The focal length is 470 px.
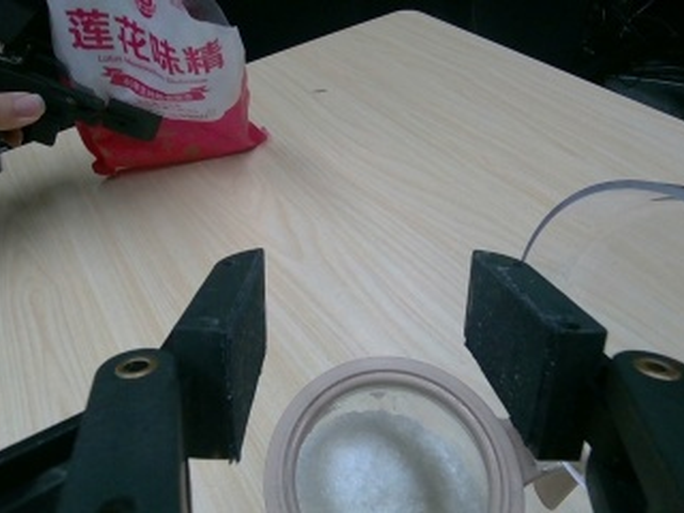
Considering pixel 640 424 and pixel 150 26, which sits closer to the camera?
pixel 640 424

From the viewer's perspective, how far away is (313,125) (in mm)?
442

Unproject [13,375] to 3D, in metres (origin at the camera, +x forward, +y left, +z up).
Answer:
(0.274, 0.200, -0.072)

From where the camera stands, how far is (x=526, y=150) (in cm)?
40.1

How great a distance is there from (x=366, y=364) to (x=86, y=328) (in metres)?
0.217

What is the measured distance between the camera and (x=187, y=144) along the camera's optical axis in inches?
15.16

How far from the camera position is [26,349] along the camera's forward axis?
28.6 centimetres

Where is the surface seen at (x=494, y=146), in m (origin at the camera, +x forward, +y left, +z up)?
(0.408, -0.133, 0.096)

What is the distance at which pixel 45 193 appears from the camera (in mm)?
389

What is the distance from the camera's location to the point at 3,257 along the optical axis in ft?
1.120

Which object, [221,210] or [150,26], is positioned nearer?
[150,26]

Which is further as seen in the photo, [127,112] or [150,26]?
[127,112]

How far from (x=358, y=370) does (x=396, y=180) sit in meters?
0.242

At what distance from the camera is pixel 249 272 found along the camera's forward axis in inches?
3.61

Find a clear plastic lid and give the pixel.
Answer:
(672,214)

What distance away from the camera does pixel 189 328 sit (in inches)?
2.80

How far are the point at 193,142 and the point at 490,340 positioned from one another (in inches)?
13.71
